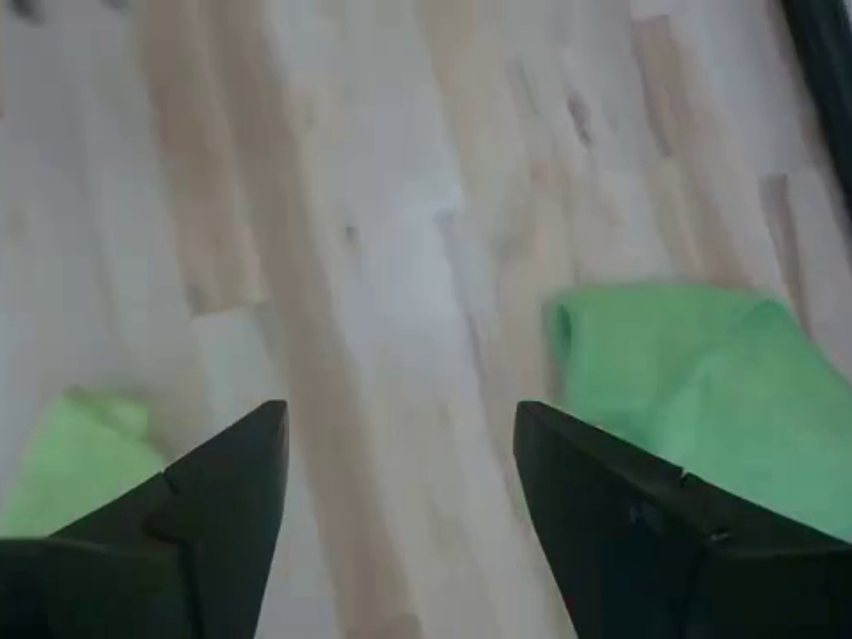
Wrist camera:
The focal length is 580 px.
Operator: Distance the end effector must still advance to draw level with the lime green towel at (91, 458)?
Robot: 0.160 meters
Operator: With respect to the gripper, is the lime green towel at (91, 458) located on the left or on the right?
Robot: left
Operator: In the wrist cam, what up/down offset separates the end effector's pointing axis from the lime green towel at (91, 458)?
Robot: down 0.116 meters
